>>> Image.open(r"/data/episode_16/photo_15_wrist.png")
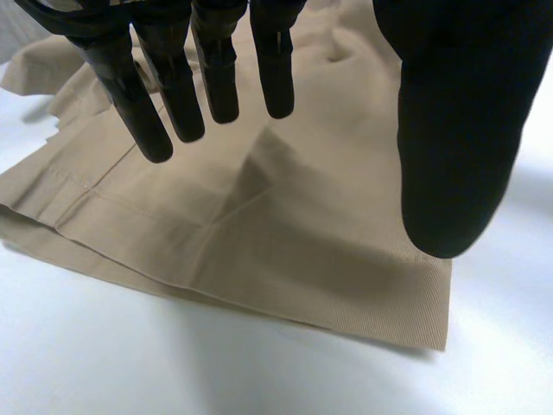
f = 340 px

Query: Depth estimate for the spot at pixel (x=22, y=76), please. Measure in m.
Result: ~0.325 meters
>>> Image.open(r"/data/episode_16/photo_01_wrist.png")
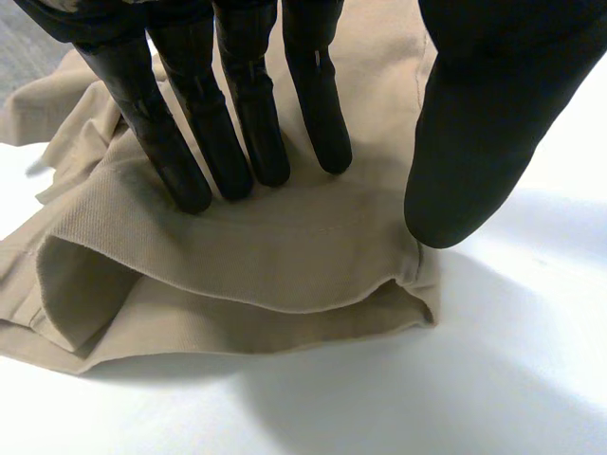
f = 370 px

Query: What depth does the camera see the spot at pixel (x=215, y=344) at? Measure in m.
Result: ~0.146 meters
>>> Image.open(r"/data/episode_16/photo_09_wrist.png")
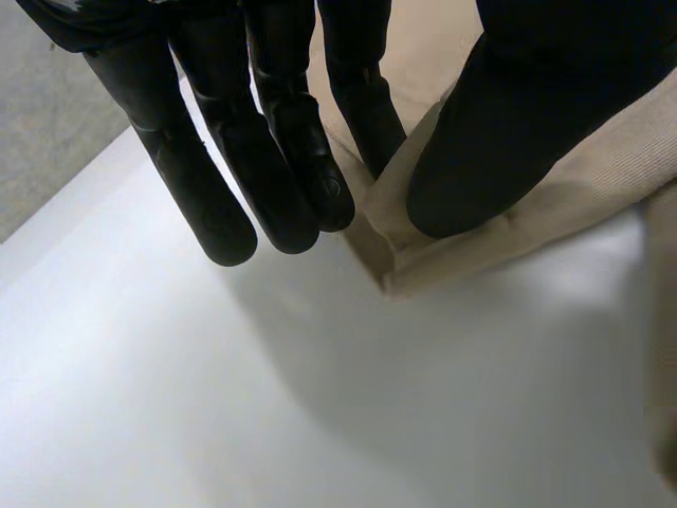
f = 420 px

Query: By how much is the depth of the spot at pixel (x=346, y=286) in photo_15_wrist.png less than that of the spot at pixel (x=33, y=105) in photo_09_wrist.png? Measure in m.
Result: 0.261 meters
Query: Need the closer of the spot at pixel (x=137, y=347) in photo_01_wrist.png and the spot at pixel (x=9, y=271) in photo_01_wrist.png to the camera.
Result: the spot at pixel (x=137, y=347) in photo_01_wrist.png
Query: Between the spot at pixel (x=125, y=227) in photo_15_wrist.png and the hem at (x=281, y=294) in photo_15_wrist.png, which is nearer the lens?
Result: the hem at (x=281, y=294) in photo_15_wrist.png
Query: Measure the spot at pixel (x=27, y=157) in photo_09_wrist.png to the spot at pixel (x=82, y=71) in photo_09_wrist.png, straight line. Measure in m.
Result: ~0.110 meters
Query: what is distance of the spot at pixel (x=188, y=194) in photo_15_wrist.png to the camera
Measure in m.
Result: ~0.222 meters
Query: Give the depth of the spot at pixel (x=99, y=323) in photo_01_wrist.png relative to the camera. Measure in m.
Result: ~0.163 meters
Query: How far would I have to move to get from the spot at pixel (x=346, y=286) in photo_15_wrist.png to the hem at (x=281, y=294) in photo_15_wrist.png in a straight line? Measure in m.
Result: ~0.033 meters
